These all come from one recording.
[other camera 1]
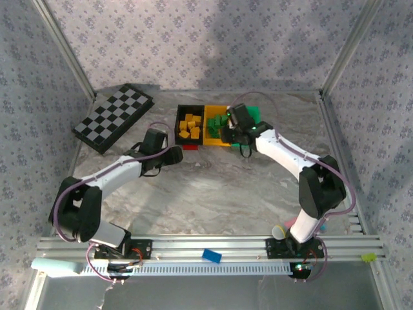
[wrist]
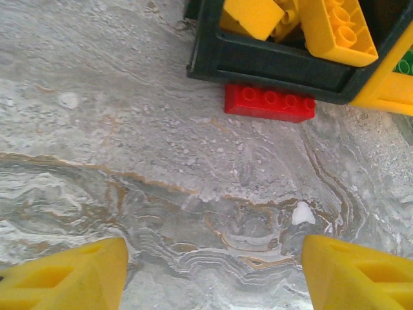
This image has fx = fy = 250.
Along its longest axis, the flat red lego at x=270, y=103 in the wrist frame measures 66 millimeters.
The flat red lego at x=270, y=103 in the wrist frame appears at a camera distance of 171 millimeters.
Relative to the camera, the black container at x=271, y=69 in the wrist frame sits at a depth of 154 millimeters.
